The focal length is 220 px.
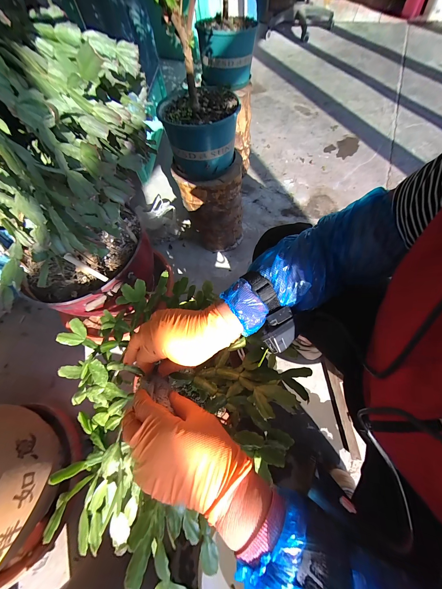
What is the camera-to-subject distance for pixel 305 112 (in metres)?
1.349

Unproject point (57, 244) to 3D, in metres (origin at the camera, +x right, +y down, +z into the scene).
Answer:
(-0.266, -0.082, 0.358)

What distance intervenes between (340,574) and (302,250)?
29.7 cm

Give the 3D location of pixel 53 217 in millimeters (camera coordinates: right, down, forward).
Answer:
(-238, -109, 313)

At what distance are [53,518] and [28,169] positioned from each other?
0.454 meters

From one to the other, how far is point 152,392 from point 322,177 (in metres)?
1.162

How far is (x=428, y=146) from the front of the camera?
109.1cm

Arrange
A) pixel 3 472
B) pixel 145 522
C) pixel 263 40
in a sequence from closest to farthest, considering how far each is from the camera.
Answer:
1. pixel 145 522
2. pixel 3 472
3. pixel 263 40

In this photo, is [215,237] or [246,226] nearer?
[215,237]

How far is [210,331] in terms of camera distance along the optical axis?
28.8 centimetres

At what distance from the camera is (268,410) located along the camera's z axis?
27.6 centimetres

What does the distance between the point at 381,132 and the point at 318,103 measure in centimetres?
42.8

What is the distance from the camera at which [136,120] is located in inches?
16.38

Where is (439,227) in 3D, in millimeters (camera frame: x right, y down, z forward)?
(171, -53, 173)

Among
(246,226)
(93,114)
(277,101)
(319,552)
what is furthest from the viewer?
(277,101)

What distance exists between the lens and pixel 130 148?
16.11 inches

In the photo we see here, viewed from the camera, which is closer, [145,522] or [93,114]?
[145,522]

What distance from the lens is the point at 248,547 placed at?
0.591 ft

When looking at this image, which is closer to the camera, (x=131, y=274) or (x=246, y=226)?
(x=131, y=274)

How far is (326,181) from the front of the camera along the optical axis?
3.368ft

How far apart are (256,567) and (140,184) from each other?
3.964 ft

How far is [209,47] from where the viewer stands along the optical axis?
2.257 feet

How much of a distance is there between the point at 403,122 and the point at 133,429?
1.807 m
